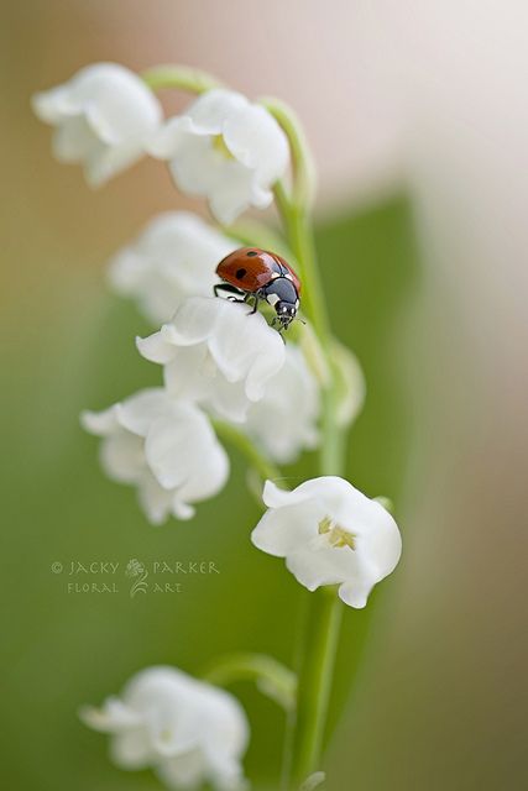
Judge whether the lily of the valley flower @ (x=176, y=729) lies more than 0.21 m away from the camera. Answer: No
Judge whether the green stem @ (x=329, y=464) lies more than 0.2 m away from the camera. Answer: No
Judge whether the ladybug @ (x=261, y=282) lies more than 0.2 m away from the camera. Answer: No
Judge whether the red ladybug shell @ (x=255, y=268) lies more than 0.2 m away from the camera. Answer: No
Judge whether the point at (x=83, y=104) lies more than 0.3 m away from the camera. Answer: No
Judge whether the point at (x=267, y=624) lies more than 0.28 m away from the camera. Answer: No
